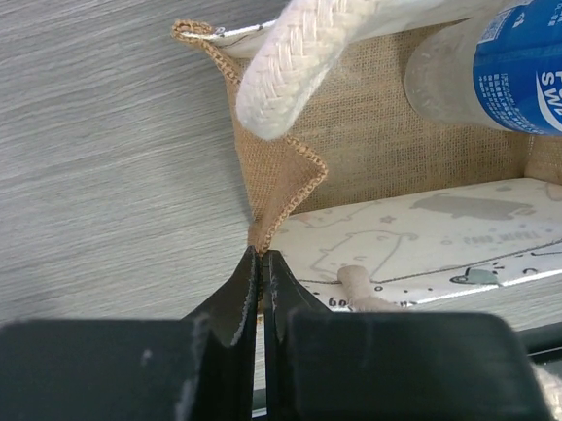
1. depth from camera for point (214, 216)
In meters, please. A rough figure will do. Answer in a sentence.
From the viewpoint of this photo, point (214, 216) is 0.29 meters away.
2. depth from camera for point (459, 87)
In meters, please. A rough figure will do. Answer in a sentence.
From the viewpoint of this photo, point (459, 87) is 0.20 meters away.
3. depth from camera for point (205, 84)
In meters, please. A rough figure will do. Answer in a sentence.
From the viewpoint of this photo, point (205, 84) is 0.27 meters away.
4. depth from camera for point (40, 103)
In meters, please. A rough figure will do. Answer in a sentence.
From the viewpoint of this photo, point (40, 103) is 0.26 meters away.
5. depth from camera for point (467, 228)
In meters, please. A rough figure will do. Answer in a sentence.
From the viewpoint of this photo, point (467, 228) is 0.21 meters away.
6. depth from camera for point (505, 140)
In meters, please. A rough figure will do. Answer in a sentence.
From the viewpoint of this photo, point (505, 140) is 0.28 meters away.
